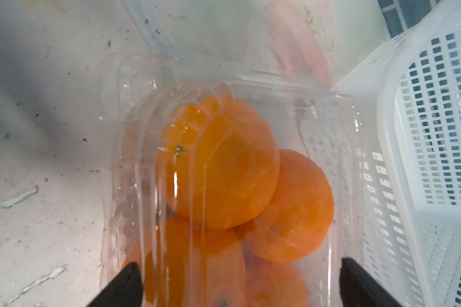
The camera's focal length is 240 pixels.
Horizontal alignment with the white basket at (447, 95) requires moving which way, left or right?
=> Looks like right.
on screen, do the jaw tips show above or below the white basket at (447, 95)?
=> In the picture, the jaw tips are below the white basket at (447, 95).
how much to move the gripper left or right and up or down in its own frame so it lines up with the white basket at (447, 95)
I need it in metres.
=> Shift 0.297 metres to the right and 0.024 metres down.
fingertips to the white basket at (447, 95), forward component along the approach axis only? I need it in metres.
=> It's 0.266 metres.
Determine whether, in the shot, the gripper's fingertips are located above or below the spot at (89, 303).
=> In the shot, the gripper's fingertips are above the spot at (89, 303).
